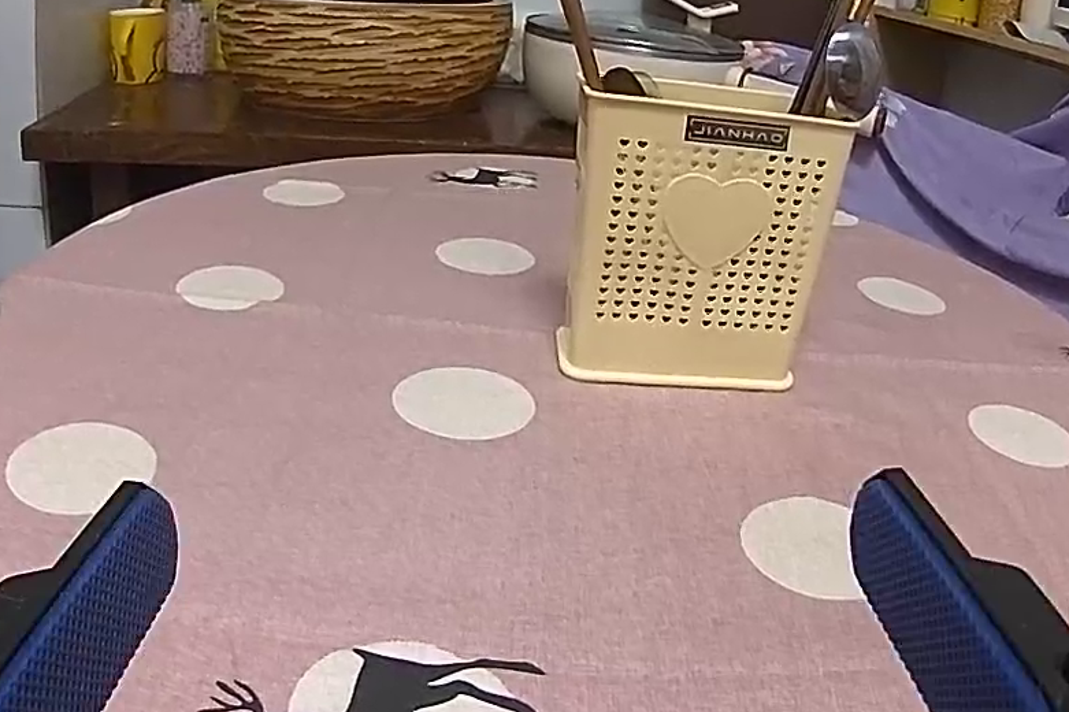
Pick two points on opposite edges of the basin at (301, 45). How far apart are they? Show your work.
True size ~ 34.8 cm
Edge pixels: (222, 50), (507, 50)
Apparent size = 507 - 222 = 285 px
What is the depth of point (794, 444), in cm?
39.8
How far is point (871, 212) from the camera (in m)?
0.92
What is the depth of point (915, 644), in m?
0.09
